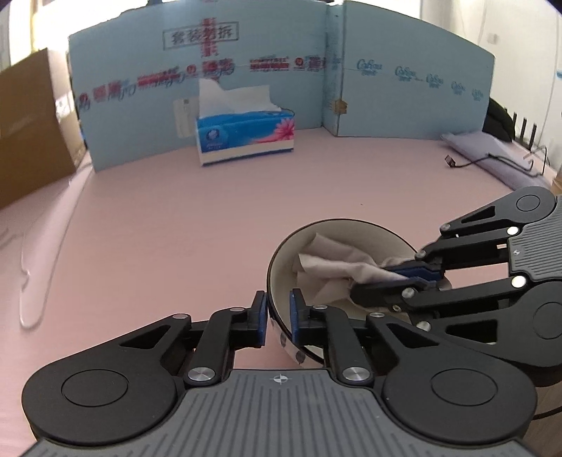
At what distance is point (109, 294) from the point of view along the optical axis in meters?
0.20

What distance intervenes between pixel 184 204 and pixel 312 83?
34.7cm

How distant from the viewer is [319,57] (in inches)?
16.35

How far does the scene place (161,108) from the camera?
38.0cm

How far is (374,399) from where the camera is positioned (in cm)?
4.7

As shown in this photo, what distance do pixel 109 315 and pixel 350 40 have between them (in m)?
0.52

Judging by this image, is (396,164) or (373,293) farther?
(396,164)

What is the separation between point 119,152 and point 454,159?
0.65m

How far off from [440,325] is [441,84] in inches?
22.58

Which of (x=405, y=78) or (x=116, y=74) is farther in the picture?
(x=405, y=78)

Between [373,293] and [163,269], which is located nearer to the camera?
[373,293]

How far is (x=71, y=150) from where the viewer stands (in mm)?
388

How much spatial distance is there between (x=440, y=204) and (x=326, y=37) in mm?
369

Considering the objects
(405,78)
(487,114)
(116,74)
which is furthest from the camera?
(487,114)

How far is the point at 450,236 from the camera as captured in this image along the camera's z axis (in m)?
0.14

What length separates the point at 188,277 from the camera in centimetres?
22.0

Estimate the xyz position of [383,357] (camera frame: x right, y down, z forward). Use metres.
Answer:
(0.033, 0.039, 0.073)

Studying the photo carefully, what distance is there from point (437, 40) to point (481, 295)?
56.2 cm

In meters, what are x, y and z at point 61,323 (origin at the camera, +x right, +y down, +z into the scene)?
(-0.202, 0.081, 0.170)

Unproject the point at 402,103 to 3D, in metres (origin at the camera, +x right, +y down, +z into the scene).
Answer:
(0.251, -0.273, 0.446)

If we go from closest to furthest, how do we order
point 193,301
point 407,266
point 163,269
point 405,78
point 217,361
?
1. point 217,361
2. point 407,266
3. point 193,301
4. point 163,269
5. point 405,78

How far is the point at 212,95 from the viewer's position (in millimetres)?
365

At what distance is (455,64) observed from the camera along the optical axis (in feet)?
1.29
